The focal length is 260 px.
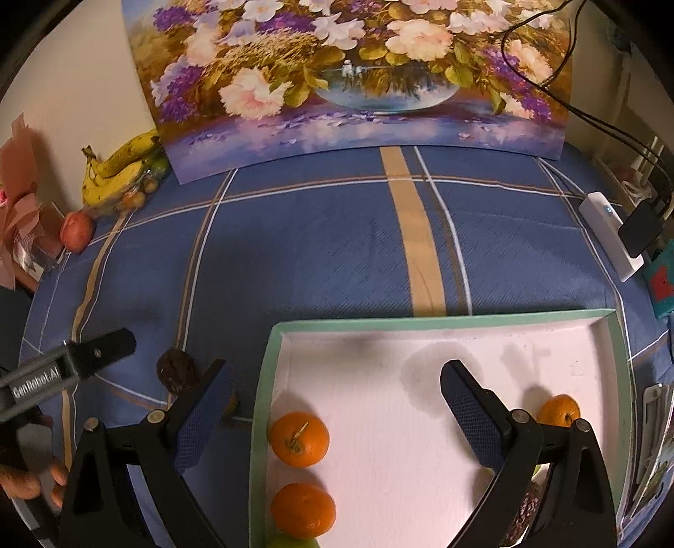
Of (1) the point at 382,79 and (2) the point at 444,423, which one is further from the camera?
(1) the point at 382,79

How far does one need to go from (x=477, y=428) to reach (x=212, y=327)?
0.199 metres

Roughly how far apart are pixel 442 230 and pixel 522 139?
9.05 inches

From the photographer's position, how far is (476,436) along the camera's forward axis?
7.1 cm

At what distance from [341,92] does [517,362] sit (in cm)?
31.5

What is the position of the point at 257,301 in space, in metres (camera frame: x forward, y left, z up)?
(0.202, 0.063, -0.010)

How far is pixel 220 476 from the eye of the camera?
5.55 inches

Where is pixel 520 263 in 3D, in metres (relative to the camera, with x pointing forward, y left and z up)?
(0.184, -0.162, 0.023)

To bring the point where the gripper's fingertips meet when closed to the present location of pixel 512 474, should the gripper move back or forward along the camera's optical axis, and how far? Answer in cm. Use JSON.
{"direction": "back", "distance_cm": 8.7}

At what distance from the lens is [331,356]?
0.572 feet

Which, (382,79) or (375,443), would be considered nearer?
(375,443)

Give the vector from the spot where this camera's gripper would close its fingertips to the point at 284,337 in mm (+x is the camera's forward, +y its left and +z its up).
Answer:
(38, 35, 5)

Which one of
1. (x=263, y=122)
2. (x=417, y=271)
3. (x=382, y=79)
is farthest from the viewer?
(x=263, y=122)

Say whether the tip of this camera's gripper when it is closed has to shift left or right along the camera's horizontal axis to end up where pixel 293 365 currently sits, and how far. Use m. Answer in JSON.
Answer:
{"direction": "left", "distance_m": 0.031}

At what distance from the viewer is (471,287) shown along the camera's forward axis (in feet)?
0.596

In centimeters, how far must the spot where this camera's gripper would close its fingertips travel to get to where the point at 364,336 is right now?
4.5

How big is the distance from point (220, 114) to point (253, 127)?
49mm

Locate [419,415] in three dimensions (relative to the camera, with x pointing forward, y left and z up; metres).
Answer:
(0.148, -0.055, -0.082)

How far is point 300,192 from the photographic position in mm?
255

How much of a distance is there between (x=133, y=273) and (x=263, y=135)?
234 millimetres

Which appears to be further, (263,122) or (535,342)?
(263,122)

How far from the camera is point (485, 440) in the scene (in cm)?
6.5

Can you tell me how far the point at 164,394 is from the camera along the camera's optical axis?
17.5cm

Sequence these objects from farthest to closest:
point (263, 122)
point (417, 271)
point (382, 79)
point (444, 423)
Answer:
1. point (263, 122)
2. point (382, 79)
3. point (417, 271)
4. point (444, 423)

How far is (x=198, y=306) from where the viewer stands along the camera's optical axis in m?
0.209

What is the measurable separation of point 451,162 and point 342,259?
7.40 inches

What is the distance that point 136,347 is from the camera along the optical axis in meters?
0.199
